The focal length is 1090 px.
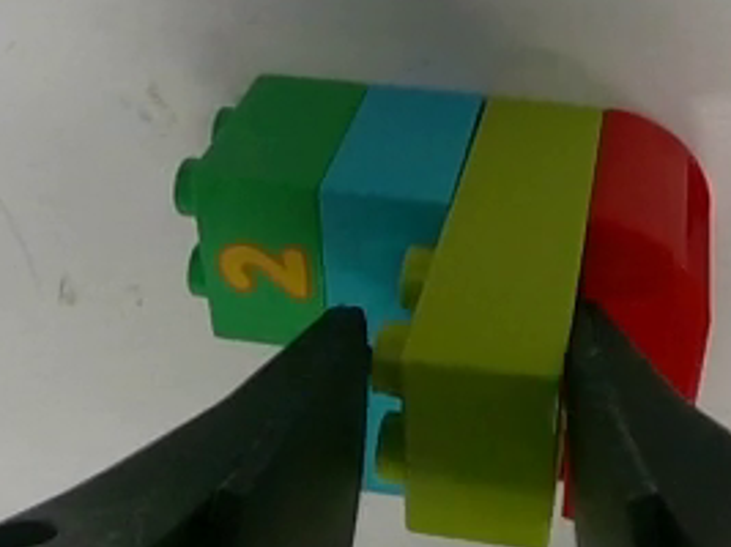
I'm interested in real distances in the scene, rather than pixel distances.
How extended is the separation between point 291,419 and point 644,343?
68 mm

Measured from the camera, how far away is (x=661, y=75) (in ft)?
0.548

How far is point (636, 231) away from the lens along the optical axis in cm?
14.8

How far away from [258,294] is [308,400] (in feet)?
0.207

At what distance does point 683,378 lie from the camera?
155 millimetres

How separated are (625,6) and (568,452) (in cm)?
7.1

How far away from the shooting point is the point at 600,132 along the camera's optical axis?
16.6 cm

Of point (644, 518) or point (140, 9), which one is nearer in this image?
point (644, 518)

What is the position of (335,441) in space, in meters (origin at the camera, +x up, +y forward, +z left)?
(-0.018, 0.117, 0.003)

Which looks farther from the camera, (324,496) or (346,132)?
(346,132)

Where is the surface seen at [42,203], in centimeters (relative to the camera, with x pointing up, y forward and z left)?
(1.4, 21.5, 6.1)

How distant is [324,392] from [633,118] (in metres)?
0.082

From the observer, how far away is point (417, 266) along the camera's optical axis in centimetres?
14.5

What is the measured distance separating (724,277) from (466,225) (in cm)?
6.5

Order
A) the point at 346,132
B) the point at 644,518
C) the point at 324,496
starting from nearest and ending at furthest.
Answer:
the point at 644,518
the point at 324,496
the point at 346,132

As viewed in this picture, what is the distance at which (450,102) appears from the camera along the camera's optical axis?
174mm

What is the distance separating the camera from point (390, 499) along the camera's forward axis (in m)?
0.244

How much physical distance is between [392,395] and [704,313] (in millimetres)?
50

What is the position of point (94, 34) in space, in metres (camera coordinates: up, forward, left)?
(0.041, 0.188, 0.046)

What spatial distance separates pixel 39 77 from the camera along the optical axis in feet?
0.644

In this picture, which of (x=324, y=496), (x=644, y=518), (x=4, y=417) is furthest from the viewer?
(x=4, y=417)

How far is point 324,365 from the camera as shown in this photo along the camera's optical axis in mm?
119
